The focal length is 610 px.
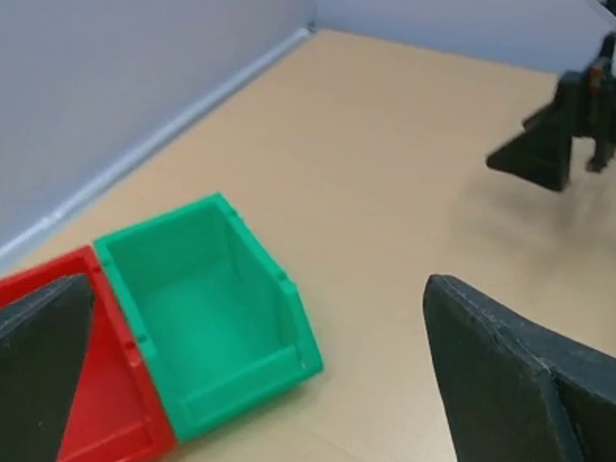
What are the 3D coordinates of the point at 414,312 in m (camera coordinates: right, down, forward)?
(0.091, 0.070, 0.533)

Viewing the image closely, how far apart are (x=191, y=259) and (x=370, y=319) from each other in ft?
0.565

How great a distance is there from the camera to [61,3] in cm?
59.1

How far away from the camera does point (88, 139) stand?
684mm

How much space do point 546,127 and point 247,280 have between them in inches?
11.19

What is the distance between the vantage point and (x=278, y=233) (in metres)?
0.620

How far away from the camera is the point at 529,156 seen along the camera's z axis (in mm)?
543

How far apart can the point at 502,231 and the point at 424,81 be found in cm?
30.0

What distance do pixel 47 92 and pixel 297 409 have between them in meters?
0.411

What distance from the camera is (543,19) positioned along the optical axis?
805mm

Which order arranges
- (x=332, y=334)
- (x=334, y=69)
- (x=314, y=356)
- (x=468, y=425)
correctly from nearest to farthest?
(x=468, y=425)
(x=314, y=356)
(x=332, y=334)
(x=334, y=69)

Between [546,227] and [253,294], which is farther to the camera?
[546,227]

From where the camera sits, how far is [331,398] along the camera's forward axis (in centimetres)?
47.6

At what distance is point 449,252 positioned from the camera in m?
0.585

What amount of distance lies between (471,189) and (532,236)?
87mm

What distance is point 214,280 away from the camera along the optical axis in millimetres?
570

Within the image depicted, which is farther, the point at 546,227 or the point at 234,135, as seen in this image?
the point at 234,135

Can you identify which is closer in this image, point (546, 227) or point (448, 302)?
point (448, 302)

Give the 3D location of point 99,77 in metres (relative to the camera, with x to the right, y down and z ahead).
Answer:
(-0.233, -0.171, 0.666)

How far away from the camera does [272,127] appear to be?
30.14 inches

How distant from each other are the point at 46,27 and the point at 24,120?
96 mm

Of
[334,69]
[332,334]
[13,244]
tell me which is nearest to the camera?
[332,334]

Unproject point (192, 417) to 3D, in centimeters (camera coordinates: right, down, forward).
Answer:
(-8.2, 13.1, 42.8)
